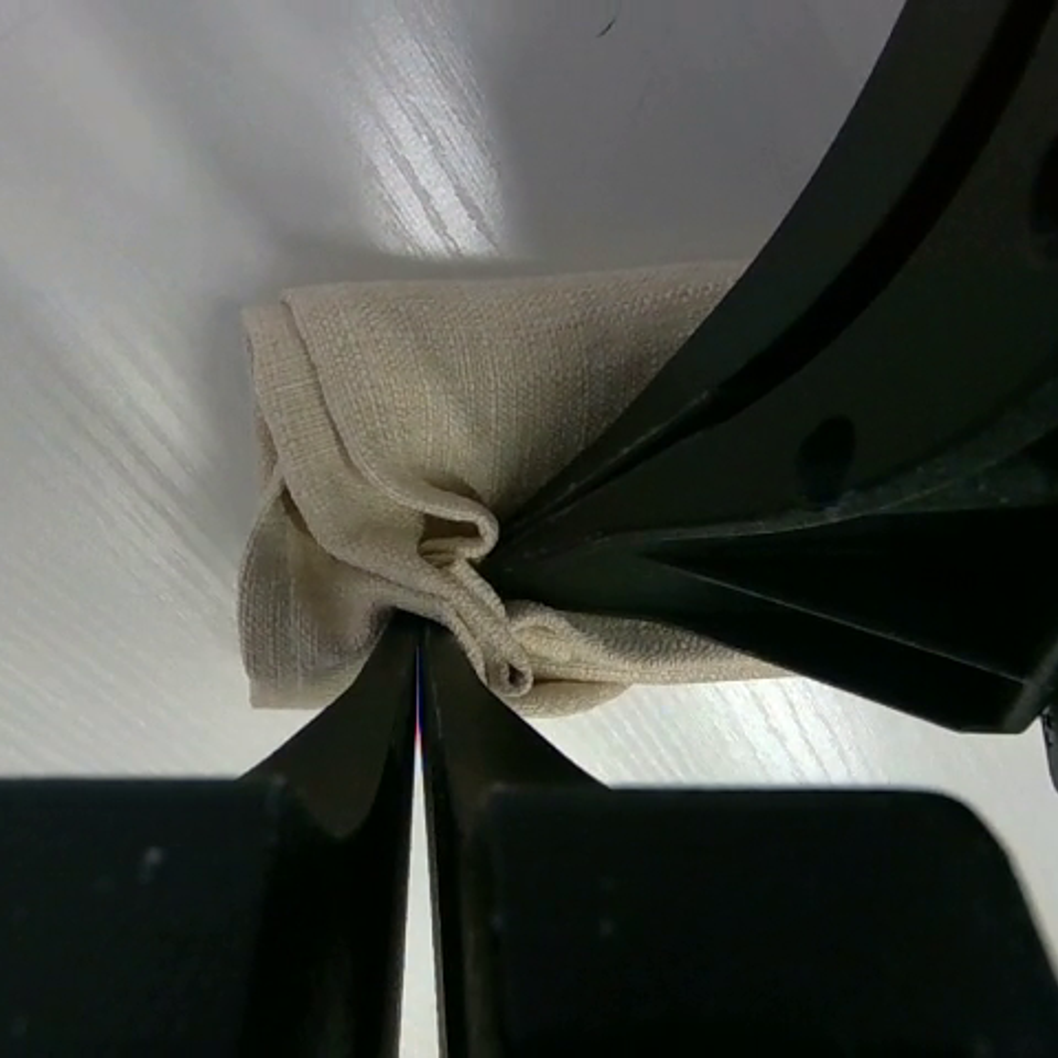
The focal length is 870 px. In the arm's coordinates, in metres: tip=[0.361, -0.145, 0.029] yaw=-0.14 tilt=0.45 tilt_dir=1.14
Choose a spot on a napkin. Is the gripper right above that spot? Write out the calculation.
Napkin: at (455, 441)
Going straight down, the gripper lands at: (401, 585)
Error right in the picture ≈ 0.006 m
Error up in the picture ≈ 0.037 m
Picture right, in the arm's axes = (cos(yaw), sin(yaw)) = (cos(-0.14), sin(-0.14)) = (0.990, -0.140)
Picture up, in the arm's axes = (-sin(yaw), cos(yaw)) = (0.140, 0.990)
Move = error right * picture right + error up * picture up = 0.006 * (0.990, -0.140) + 0.037 * (0.140, 0.990) = (0.011, 0.036) m
New position = tip + move = (0.361, -0.145) + (0.011, 0.036) = (0.372, -0.109) m
Length of the move = sqrt(0.011^2 + 0.036^2) = 0.038 m
Lined up (within 0.02 m)? 0.038 >= 0.02, so no
